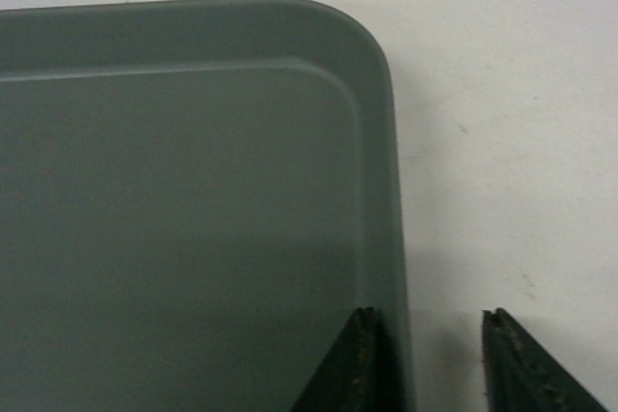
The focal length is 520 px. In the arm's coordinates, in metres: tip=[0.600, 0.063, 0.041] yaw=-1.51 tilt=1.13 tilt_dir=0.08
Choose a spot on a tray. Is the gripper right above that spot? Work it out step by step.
Tray: pixel (177, 217)
Going straight down, the gripper lands at: (424, 336)
Error right in the image: about -0.055 m
Error up in the image: about 0.026 m
Image right, in the arm's axes = (cos(yaw), sin(yaw)) = (cos(-1.51), sin(-1.51)) = (0.061, -0.998)
Image up, in the arm's axes = (-sin(yaw), cos(yaw)) = (0.998, 0.061)
Move = error right * image right + error up * image up = -0.055 * (0.061, -0.998) + 0.026 * (0.998, 0.061) = (0.023, 0.056) m
Goal = tip + move = (0.600, 0.063) + (0.023, 0.056) = (0.623, 0.119) m
Distance to move = sqrt(0.023^2 + 0.056^2) = 0.061 m
Lined up (within 0.02 m)? 0.061 >= 0.02, so no
